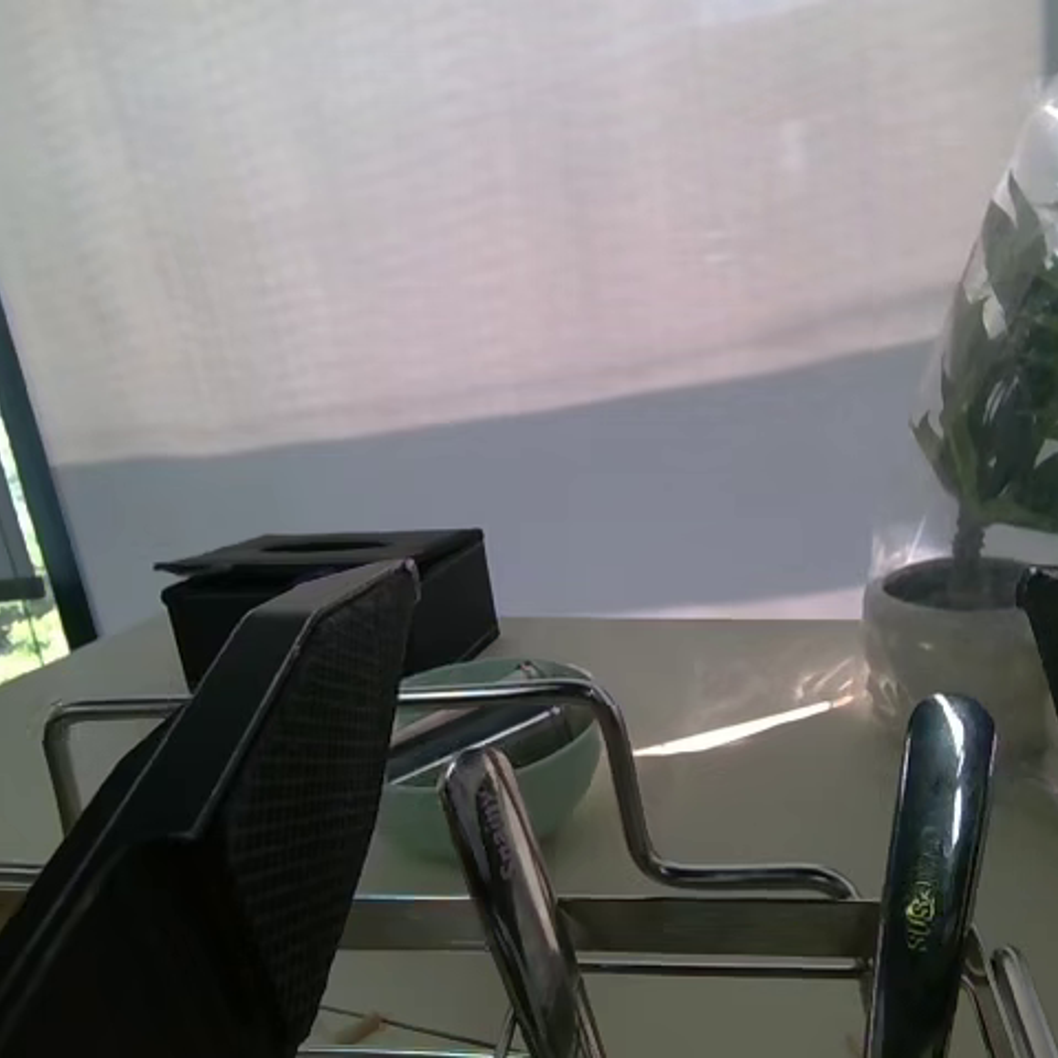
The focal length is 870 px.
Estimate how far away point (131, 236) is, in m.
0.939
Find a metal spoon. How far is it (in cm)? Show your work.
Pixel: (933, 847)
Edges: (887, 871), (976, 885)
Apparent span = sqrt((976 - 887)^2 + (885 - 871)^2) = 90 px
Physical span: about 1.0 cm
Depth = focal length * physical span / apparent span = 870 * 1.0 / 90 = 9.7 cm
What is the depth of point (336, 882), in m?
0.075
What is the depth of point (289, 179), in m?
0.863
